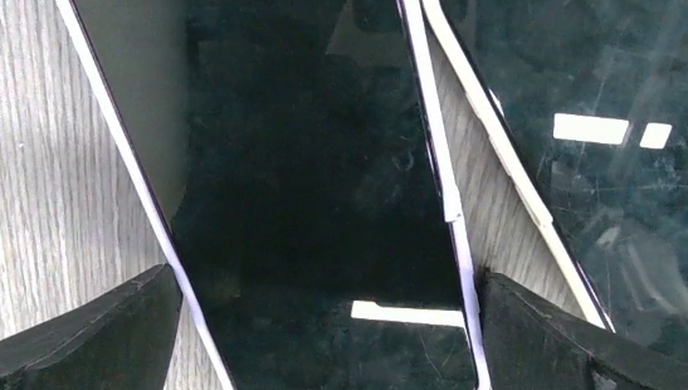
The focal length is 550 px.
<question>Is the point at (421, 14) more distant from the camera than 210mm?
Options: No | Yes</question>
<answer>No</answer>
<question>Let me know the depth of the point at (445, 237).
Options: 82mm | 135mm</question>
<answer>135mm</answer>
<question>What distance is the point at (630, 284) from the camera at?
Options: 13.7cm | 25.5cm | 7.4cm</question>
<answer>13.7cm</answer>
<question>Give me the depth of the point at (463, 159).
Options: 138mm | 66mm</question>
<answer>138mm</answer>
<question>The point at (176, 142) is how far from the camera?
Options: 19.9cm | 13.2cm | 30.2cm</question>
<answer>13.2cm</answer>
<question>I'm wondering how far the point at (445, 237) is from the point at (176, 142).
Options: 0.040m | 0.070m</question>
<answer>0.070m</answer>
